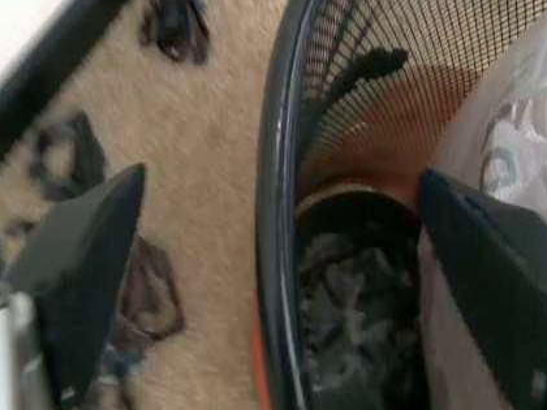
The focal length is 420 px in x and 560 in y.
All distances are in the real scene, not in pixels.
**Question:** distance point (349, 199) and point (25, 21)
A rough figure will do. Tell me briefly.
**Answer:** roughly 28 cm

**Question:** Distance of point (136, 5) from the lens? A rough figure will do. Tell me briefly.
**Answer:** 38 cm or so.

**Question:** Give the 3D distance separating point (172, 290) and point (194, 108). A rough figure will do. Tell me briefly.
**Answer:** ~12 cm

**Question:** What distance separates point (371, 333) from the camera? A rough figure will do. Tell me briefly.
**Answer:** Roughly 36 cm from the viewpoint.

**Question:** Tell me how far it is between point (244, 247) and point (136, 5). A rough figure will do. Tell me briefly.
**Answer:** 20 cm

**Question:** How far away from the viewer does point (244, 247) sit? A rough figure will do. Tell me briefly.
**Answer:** Close to 36 cm.

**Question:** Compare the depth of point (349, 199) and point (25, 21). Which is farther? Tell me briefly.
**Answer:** That would be point (349, 199).

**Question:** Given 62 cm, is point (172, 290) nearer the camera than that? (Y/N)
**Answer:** Y.

